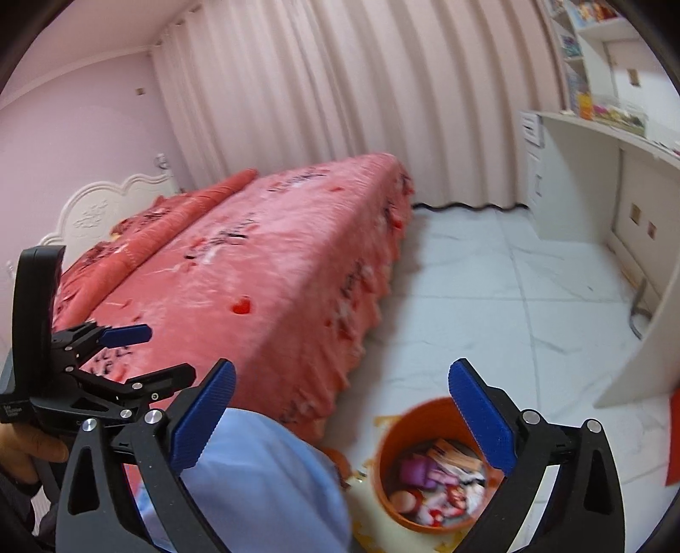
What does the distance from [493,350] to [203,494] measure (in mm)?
911

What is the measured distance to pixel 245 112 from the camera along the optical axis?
65.90 inches

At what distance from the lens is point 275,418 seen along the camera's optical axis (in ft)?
1.524

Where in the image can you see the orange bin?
(398, 443)

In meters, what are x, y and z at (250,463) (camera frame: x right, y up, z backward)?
(-0.101, -0.198, -0.236)

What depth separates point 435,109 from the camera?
1294 mm

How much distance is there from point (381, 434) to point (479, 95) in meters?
1.812

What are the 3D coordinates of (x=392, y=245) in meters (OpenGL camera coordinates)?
(0.216, 0.179, -1.064)

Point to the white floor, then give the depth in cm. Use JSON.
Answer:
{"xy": [489, 306], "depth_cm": 94.3}

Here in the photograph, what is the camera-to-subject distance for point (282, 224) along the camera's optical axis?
0.707 metres

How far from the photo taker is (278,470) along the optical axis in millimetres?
256

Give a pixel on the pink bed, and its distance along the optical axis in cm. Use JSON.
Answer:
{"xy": [264, 272], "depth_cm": 53.1}

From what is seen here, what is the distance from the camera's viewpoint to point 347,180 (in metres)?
0.931

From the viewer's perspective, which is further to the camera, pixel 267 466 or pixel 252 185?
pixel 252 185

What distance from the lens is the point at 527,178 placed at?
127.2 centimetres

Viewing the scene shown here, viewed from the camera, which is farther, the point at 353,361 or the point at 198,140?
the point at 198,140

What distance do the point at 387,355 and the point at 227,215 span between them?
913mm

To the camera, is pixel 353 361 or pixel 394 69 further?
pixel 394 69

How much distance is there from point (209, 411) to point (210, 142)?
255.9 cm

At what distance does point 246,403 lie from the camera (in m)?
0.391
